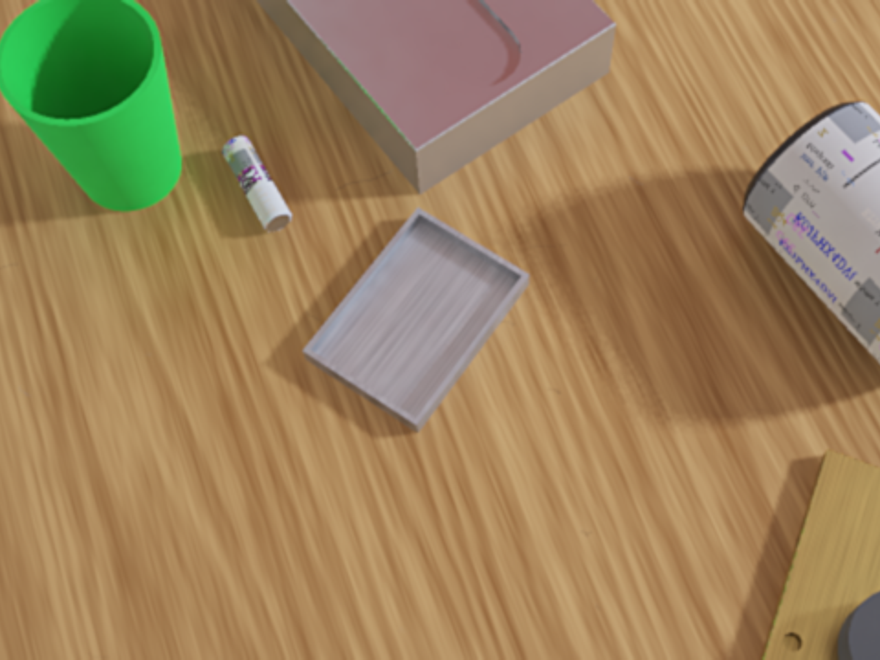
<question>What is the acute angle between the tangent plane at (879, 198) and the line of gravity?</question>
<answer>78°</answer>
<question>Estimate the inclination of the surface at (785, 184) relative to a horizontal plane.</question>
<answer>51°</answer>
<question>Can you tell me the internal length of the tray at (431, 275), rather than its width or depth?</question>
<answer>9 cm</answer>
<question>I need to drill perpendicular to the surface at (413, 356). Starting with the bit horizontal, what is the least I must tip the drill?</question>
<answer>90°</answer>
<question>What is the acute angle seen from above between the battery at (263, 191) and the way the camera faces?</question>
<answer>24°</answer>
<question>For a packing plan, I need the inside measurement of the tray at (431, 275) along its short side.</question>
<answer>6 cm</answer>
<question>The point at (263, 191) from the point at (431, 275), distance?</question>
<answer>9 cm</answer>
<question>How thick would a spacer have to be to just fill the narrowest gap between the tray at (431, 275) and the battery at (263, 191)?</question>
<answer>5 cm</answer>
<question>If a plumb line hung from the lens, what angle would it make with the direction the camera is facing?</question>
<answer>24°</answer>
